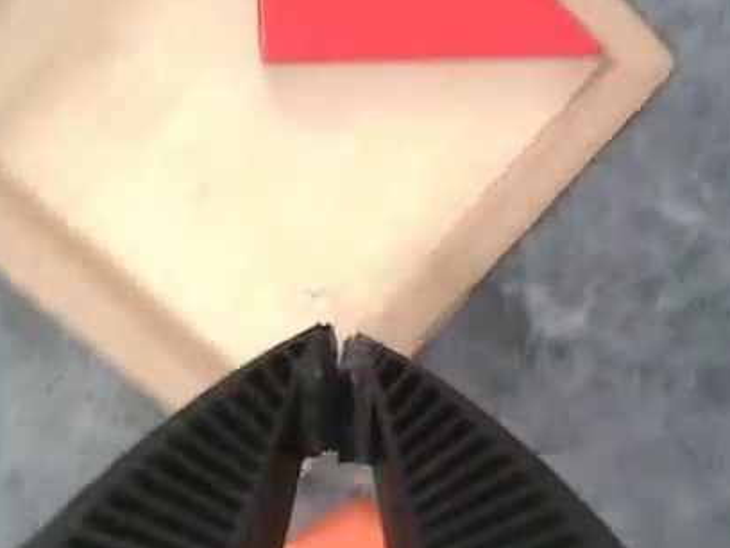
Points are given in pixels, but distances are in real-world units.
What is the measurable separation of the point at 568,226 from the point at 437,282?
0.109 ft

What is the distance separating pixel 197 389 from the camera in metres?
0.166

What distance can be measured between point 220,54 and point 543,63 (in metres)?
0.067

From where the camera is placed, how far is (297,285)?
171 mm

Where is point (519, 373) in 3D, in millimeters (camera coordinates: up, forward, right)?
(-22, 181, 35)

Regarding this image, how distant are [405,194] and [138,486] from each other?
0.316ft

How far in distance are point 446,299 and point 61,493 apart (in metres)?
0.090

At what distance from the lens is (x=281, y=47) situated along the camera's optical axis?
15.5 centimetres

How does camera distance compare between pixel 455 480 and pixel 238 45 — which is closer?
pixel 455 480

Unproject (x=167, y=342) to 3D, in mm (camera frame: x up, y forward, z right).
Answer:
(-14, 166, -40)

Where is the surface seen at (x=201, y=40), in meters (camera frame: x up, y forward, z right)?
(0.046, 0.159, -0.032)

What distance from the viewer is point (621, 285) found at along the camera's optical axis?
17.9cm

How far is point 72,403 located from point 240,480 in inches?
3.68

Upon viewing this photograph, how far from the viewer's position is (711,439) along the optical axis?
0.189 metres

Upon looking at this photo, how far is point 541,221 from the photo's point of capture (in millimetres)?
175

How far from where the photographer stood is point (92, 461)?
17.4 centimetres

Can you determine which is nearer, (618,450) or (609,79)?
(609,79)

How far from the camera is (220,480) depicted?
90 mm

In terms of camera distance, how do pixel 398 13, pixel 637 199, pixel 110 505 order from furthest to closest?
pixel 637 199, pixel 398 13, pixel 110 505

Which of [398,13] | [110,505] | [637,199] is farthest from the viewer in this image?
[637,199]

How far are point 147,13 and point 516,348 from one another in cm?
10.4

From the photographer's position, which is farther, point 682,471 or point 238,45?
point 682,471

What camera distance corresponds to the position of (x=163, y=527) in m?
0.084
